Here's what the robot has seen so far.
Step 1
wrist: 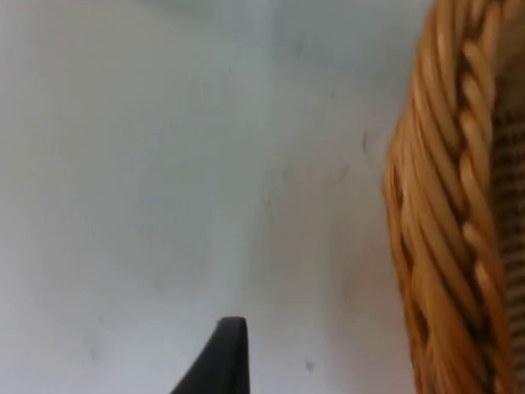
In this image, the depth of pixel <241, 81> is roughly 15.5 centimetres.
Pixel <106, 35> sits 14.4 centimetres from the camera.
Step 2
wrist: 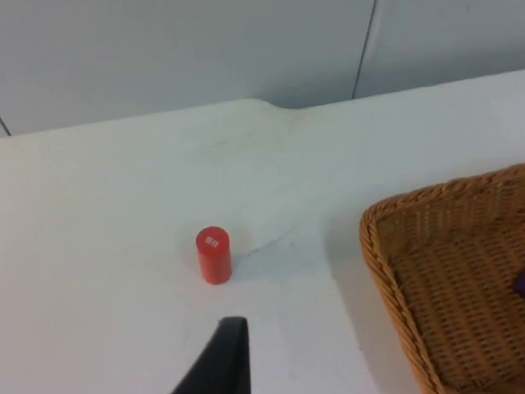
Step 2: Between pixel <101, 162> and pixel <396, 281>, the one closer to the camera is pixel <396, 281>.
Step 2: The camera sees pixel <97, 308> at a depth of 48.2 centimetres.
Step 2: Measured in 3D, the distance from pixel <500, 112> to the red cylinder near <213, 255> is 39.2 centimetres.
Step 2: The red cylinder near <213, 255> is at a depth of 45.2 centimetres.
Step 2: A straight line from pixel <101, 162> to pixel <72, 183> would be 3.7 centimetres long.
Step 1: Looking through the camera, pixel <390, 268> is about 17.0 centimetres away.
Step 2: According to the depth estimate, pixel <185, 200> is 54.8 centimetres from the camera.
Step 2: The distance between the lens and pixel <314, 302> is 48.9 centimetres.
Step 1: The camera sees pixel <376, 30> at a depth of 16.7 centimetres.
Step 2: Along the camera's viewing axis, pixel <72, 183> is 55.7 centimetres out.
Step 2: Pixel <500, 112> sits 62.2 centimetres from the camera.
